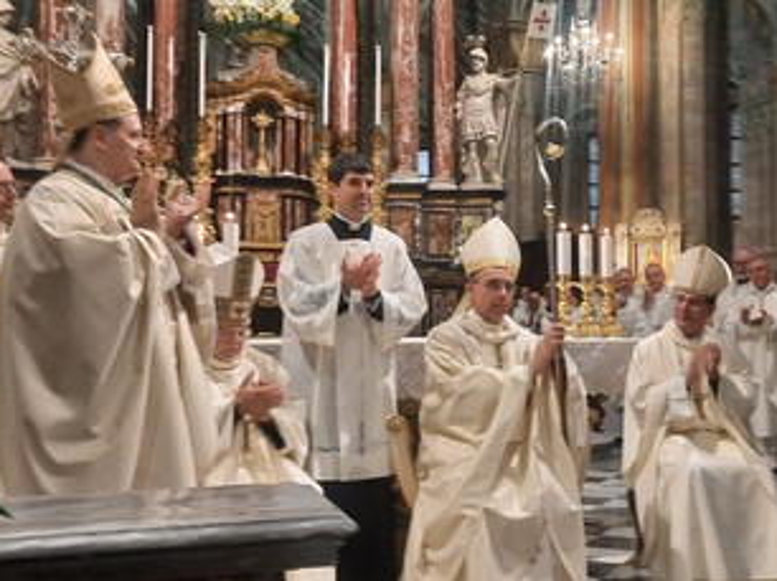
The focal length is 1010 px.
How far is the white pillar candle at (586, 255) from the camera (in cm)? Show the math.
Opposite edges: (585, 224), (585, 279)
True size ~ 34.0 cm
Size in pixels = 279 - 224 = 55 px
Depth = focal length * true size / size in pixels = 1010 * 34.0 / 55 = 624.4 cm
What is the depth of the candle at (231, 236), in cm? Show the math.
Opposite edges: (231, 211), (231, 255)
True size ~ 23.2 cm
Size in pixels = 255 - 211 = 44 px
Depth = focal length * true size / size in pixels = 1010 * 23.2 / 44 = 532.5 cm
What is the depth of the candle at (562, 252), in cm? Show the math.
Opposite edges: (563, 221), (564, 277)
True size ~ 31.3 cm
Size in pixels = sqrt((564 - 563)**2 + (277 - 221)**2) = 56 px
Depth = focal length * true size / size in pixels = 1010 * 31.3 / 56 = 564.5 cm
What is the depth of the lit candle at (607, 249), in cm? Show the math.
Opposite edges: (606, 227), (607, 277)
True size ~ 30.7 cm
Size in pixels = sqrt((607 - 606)**2 + (277 - 227)**2) = 50 px
Depth = focal length * true size / size in pixels = 1010 * 30.7 / 50 = 620.1 cm
